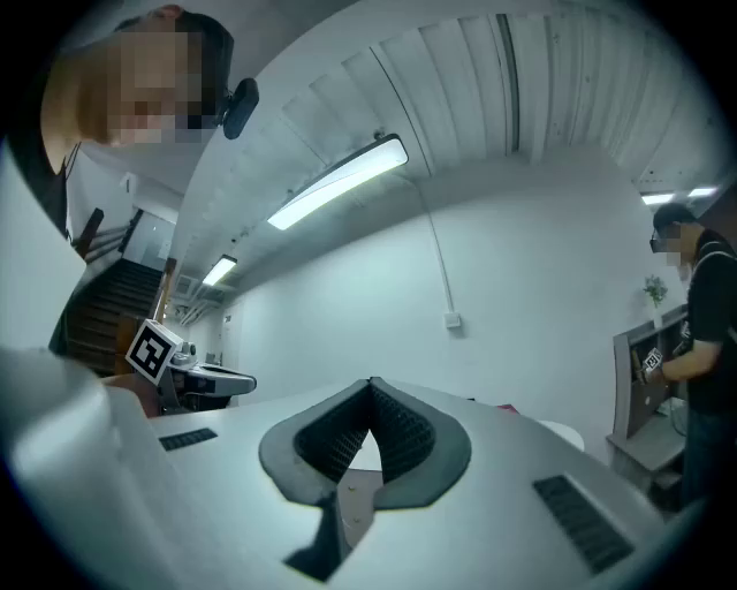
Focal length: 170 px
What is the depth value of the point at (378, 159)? 88.3 centimeters
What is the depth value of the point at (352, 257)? 155.3 centimeters
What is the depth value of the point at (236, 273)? 275.5 centimeters
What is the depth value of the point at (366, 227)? 156.8 centimeters
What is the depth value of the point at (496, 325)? 87.0 centimeters
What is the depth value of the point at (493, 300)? 91.1 centimeters
